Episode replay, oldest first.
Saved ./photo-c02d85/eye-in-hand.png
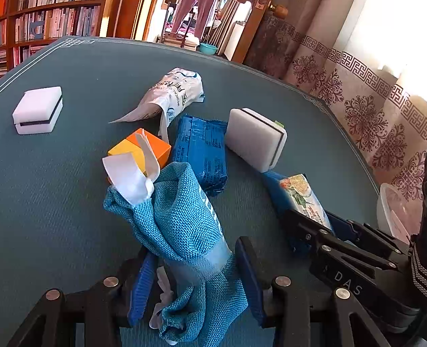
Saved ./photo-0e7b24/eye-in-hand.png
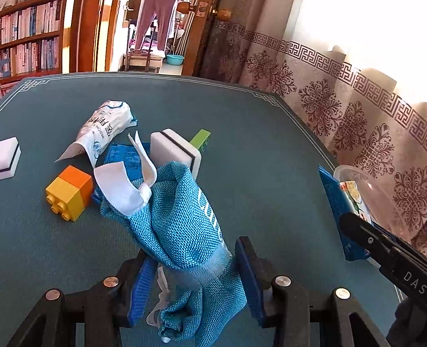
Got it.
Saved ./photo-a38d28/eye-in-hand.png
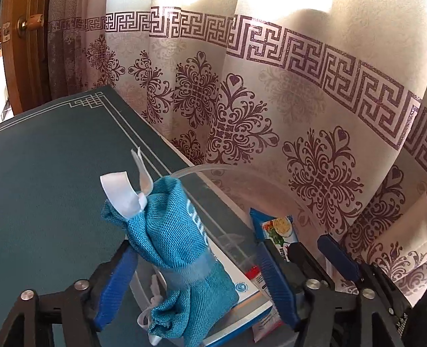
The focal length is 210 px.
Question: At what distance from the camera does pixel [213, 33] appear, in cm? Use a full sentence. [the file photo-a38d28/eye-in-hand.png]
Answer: Seen from the camera, pixel [213, 33] lies at a depth of 26.9 cm.

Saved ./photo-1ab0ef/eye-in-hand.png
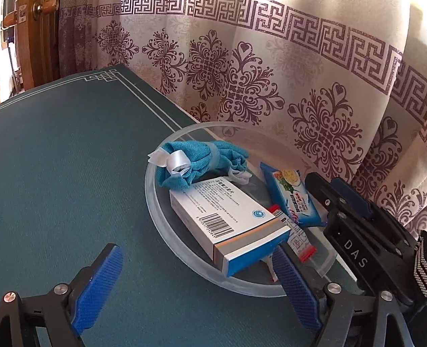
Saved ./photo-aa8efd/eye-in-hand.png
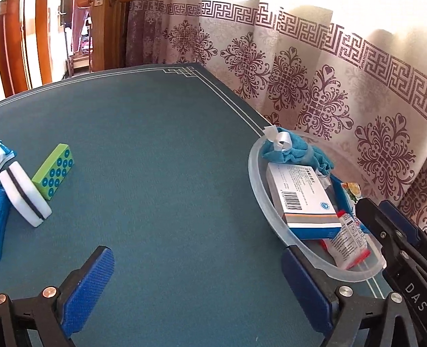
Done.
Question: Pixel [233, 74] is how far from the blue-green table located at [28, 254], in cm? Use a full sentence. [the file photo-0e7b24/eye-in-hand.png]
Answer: Measured point to point, the blue-green table located at [28, 254] and pixel [233, 74] are 99.5 cm apart.

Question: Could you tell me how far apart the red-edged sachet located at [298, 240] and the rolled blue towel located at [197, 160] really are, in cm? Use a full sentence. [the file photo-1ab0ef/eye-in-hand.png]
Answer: In the real scene, the red-edged sachet located at [298, 240] and the rolled blue towel located at [197, 160] are separated by 12.5 cm, point to point.

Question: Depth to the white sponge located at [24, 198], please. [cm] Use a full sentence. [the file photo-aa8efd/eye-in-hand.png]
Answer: The depth of the white sponge located at [24, 198] is 12.2 cm.

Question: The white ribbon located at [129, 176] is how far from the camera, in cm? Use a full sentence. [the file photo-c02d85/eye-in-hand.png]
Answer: Looking through the camera, the white ribbon located at [129, 176] is about 8.6 cm away.

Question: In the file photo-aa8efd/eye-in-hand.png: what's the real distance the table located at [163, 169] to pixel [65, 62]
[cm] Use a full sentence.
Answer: distance from the table located at [163, 169] to pixel [65, 62] is roughly 317.0 cm

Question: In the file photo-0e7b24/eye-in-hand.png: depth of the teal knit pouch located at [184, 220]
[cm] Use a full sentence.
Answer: Seen from the camera, the teal knit pouch located at [184, 220] lies at a depth of 8.6 cm.

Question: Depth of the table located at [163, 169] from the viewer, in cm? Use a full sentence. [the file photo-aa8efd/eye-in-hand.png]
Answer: The camera is separated from the table located at [163, 169] by 23.2 cm.

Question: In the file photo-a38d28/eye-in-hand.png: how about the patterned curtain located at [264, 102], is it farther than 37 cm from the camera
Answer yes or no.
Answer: no

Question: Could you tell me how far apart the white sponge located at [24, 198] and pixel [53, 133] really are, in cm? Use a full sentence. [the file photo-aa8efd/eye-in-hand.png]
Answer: As the crow flies, the white sponge located at [24, 198] to pixel [53, 133] is 16.1 cm.

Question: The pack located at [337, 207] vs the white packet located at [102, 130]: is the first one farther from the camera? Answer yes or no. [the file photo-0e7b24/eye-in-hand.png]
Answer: no

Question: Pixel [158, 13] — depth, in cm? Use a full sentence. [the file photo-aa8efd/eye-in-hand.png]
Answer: In camera coordinates, pixel [158, 13] has a depth of 65.1 cm.

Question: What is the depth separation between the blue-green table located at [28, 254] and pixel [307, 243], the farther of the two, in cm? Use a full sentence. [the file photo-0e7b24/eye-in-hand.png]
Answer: The additional distance from the camera to pixel [307, 243], beyond the blue-green table located at [28, 254], is 10.5 cm.

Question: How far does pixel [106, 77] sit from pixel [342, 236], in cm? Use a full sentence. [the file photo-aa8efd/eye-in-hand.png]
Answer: The vector from pixel [342, 236] to pixel [106, 77] has a length of 50.4 cm.

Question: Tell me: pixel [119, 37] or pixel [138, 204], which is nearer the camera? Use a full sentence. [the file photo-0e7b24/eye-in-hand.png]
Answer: Comparing pixel [119, 37] with pixel [138, 204], the nearer to the camera is pixel [138, 204].

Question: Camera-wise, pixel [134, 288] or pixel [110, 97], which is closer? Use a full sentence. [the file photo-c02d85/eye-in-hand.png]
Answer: When pixel [134, 288] and pixel [110, 97] are compared by distance to the camera, the closer is pixel [134, 288].

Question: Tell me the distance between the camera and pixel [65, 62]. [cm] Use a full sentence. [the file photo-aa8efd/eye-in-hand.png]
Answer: Seen from the camera, pixel [65, 62] lies at a depth of 207.2 cm.

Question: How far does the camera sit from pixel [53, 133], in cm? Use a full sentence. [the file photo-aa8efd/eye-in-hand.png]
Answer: The image puts pixel [53, 133] at a depth of 23.7 cm.

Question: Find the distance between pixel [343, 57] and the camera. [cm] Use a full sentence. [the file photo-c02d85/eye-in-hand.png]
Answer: From the lens, pixel [343, 57] is about 47.6 cm away.

